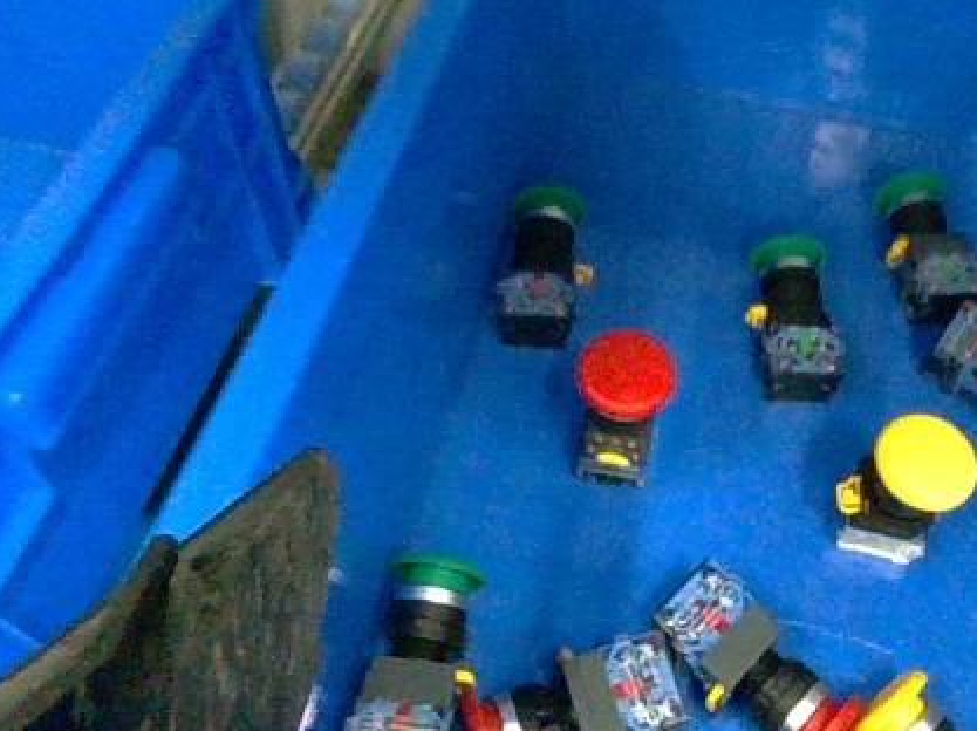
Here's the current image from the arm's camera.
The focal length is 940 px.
Q: How far left or right should I steer the arm to line up with the yellow button at (926, 465)? Tell me briefly.
A: Around 101 mm right.
Q: What distance along the pointing axis separates the jaws from the yellow button at (926, 465)? Tell me briefly.
A: About 185 mm along the axis.
Q: If the end effector travels 500 mm straight along where it's pointed, does it stop short of the upright red button at (624, 376)? Write 1 for yes and 0 for no.
A: 0
Q: Relative to my gripper, is the upright red button at (624, 376) on the left or the right? Tell me briefly.
A: Going by the photo, left.
